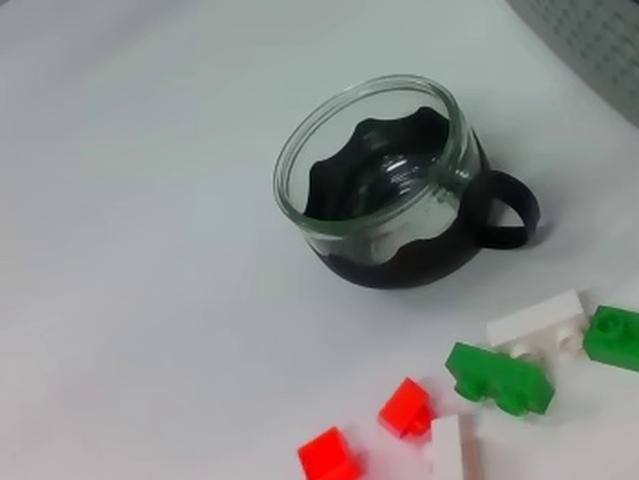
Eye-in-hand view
Suppose I rotate this shot 90° clockwise to make it portrait. Will the red block at pixel 326,459 sit lower or higher in the frame than the green block at pixel 636,341? Return JSON.
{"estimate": "higher"}
Is it true that the green block at pixel 636,341 is anywhere but the left half of the image? Return JSON.
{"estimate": "yes"}
Which way does the red block at pixel 326,459 slide in the picture if it's pulled toward the white block at pixel 543,330, left or right? Return JSON.
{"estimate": "right"}
